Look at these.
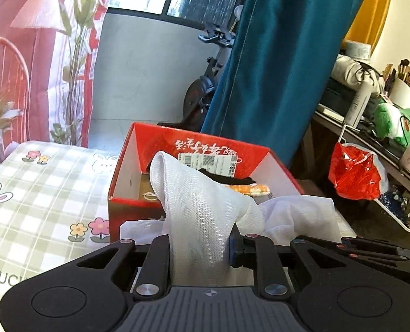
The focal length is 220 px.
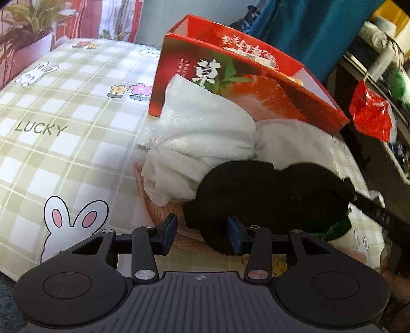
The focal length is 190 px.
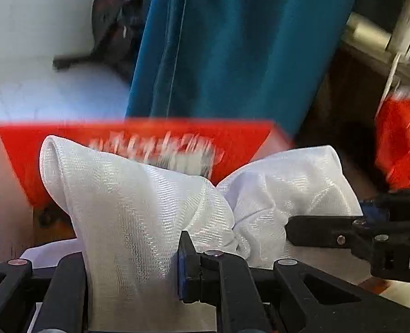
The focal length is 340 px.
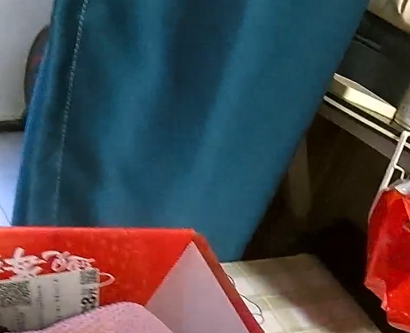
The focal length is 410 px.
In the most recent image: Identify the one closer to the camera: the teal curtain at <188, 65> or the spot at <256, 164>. the teal curtain at <188, 65>
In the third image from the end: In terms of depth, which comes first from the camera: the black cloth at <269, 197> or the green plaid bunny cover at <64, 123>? the black cloth
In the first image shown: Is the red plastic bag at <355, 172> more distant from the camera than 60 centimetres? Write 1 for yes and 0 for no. 0
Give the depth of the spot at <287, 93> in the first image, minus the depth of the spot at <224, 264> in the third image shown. 41.4 centimetres
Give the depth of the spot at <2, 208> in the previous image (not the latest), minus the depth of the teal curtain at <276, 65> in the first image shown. -24.3 centimetres
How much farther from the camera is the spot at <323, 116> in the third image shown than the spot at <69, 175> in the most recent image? 48.5 centimetres
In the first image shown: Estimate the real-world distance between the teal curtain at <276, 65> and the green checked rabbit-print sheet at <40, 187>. 59.7 centimetres
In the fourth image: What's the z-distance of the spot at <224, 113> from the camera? 38.4 centimetres
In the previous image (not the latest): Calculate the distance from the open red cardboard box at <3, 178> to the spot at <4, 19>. 171.2 centimetres
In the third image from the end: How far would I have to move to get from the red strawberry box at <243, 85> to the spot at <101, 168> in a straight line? 19.8 centimetres
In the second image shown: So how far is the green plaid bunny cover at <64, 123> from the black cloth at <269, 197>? 27.0 centimetres
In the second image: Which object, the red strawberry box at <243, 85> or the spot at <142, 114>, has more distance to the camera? the spot at <142, 114>
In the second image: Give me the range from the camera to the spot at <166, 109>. 18.2 centimetres
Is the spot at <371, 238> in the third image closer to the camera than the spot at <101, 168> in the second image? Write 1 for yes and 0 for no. 1
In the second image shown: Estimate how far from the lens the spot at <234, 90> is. 22.7 centimetres
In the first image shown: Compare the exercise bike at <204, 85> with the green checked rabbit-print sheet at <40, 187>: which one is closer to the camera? the green checked rabbit-print sheet
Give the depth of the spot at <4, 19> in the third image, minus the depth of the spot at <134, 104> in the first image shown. -46.6 centimetres
